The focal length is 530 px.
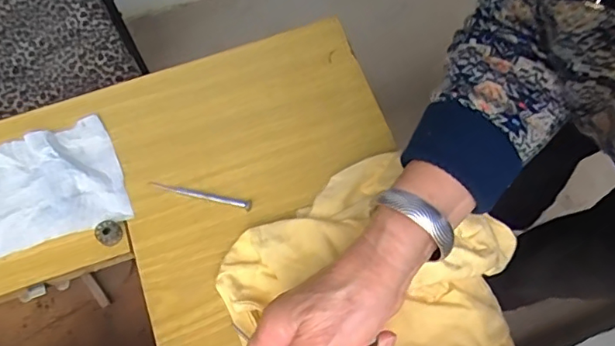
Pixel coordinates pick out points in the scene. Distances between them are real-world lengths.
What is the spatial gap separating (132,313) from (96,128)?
236mm

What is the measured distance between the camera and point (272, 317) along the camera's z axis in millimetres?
337

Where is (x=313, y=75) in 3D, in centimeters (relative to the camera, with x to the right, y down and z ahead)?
(0.6, -9.7, 53.1)

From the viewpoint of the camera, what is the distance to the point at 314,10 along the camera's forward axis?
5.148 feet

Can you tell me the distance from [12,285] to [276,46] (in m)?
0.328

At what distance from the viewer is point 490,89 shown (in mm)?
364

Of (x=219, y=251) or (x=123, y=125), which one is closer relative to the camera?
(x=219, y=251)

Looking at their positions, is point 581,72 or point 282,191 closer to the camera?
point 581,72

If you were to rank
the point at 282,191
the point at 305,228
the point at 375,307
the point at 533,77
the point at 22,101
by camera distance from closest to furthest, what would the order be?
1. the point at 375,307
2. the point at 533,77
3. the point at 305,228
4. the point at 282,191
5. the point at 22,101

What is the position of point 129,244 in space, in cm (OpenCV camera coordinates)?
(-15.7, 6.3, 47.2)

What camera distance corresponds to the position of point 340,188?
0.467m

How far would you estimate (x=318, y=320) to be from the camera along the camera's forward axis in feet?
1.042

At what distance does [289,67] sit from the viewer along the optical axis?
53.7 centimetres

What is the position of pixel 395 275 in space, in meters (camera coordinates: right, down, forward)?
(0.053, 0.063, 0.325)

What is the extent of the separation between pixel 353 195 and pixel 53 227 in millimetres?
261

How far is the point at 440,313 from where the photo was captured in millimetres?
421

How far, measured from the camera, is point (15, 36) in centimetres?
94.6

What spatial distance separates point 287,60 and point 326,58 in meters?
0.040

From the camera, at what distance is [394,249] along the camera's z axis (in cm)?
33.0

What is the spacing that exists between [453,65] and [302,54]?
7.67 inches

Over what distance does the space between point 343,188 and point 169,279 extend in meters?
0.169

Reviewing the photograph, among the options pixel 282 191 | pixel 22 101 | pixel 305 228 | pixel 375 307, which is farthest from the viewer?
pixel 22 101
